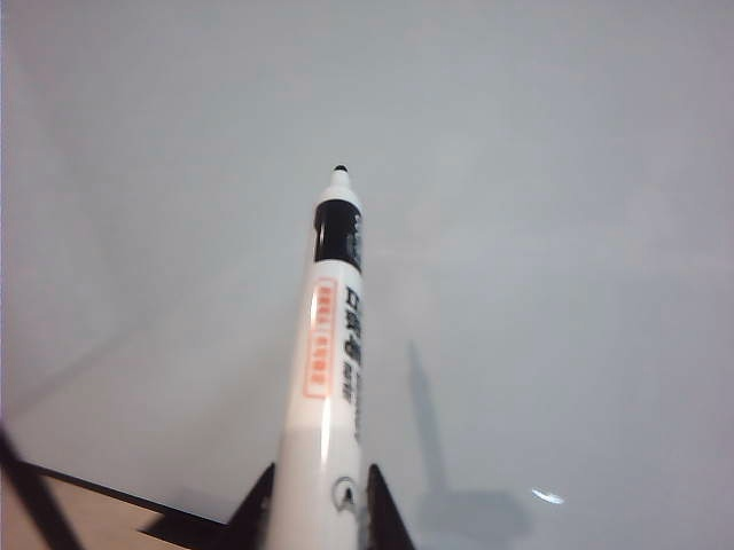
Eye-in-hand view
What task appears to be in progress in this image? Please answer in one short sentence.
A gripper appears to be holding a marker, possibly to write on the pale surface.
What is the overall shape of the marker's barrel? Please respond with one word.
Cylindrical
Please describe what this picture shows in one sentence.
The picture shows an uncapped white marker with a black band and a black tip, held in front of a smooth, pale grey surface on which a shadow is visible.
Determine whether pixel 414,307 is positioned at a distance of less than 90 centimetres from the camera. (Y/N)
Y
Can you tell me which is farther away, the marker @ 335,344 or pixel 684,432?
pixel 684,432
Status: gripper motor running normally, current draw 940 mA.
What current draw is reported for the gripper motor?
940 mA
